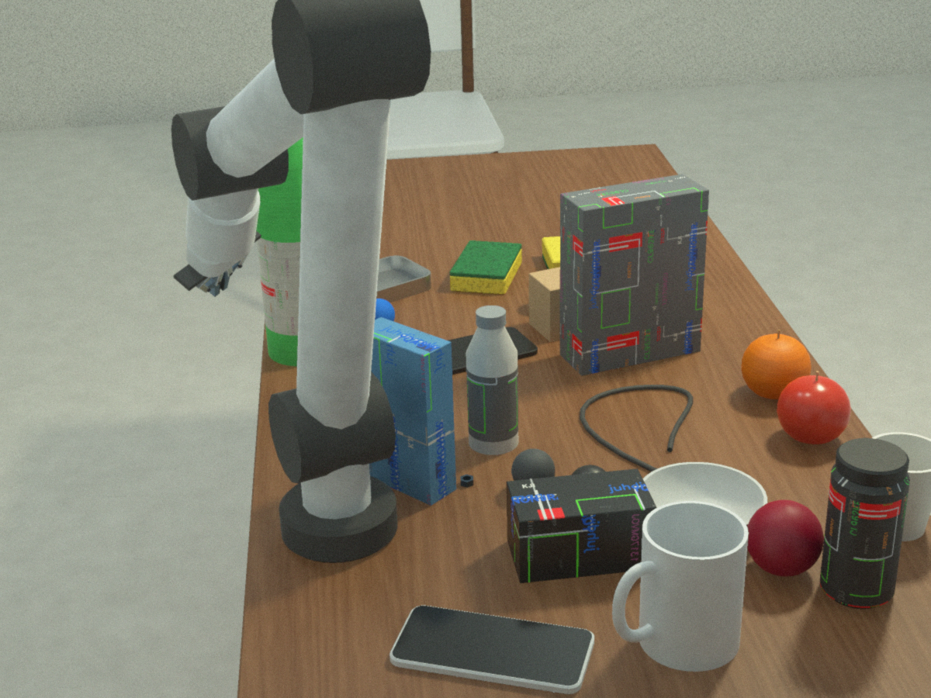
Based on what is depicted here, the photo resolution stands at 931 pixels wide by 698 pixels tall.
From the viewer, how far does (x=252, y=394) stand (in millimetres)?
2914

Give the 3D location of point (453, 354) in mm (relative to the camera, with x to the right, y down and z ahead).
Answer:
(-14, 7, 1595)

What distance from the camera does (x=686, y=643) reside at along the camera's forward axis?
1081 mm

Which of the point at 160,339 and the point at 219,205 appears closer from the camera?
the point at 219,205

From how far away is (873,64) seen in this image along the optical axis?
16.405 ft

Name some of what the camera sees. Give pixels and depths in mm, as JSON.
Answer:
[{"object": "box", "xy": [576, 524], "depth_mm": 1184}]

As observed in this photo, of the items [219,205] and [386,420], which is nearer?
[386,420]

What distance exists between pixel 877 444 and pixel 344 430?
0.452 meters

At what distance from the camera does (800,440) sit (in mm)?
1394

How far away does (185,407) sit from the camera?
286.9 centimetres

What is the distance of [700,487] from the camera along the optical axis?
1.311 meters

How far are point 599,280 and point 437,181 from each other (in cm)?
71.3

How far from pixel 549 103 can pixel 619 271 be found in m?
3.395

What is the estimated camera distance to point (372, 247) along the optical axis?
1.082 metres

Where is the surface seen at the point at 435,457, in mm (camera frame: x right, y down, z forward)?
(-28, 104, 1304)

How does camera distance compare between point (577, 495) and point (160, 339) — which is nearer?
point (577, 495)

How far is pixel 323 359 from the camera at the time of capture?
1.142 m

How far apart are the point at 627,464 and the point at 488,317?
0.676 feet
